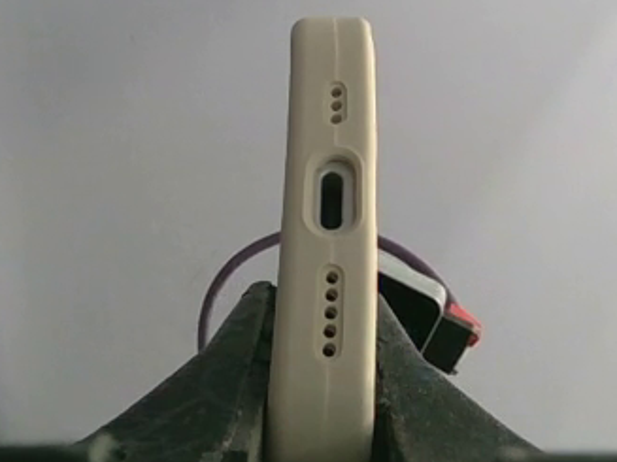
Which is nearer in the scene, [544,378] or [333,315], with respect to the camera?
[333,315]

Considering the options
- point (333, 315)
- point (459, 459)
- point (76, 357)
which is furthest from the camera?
point (76, 357)

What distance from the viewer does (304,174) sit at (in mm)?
110

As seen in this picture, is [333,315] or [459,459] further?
[333,315]

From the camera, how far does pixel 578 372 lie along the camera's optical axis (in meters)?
0.815

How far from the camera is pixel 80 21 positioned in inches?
32.28

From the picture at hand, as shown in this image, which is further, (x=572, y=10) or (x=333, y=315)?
(x=572, y=10)

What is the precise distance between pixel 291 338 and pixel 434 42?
0.775 metres

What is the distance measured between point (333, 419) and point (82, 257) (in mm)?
745

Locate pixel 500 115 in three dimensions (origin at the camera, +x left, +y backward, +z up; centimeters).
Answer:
(-19.8, -82.8, 11.8)

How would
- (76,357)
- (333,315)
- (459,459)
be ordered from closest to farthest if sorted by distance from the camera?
(459,459) < (333,315) < (76,357)

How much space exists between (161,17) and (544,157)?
1.360 ft

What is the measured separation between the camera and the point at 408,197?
822 mm

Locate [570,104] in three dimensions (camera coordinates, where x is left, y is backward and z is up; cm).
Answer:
(-27.0, -82.8, 13.0)

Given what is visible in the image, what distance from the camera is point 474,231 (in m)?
0.819

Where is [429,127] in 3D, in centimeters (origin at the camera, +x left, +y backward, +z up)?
(-12.4, -82.8, 10.6)

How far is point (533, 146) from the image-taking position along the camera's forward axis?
32.49 inches

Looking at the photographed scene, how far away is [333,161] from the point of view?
0.375 feet

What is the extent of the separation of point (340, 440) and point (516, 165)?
30.13 inches

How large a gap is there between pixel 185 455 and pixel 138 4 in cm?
80.6

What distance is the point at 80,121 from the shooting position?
81.3 centimetres

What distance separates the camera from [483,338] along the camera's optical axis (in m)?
0.813

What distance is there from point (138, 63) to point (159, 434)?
2.553 feet
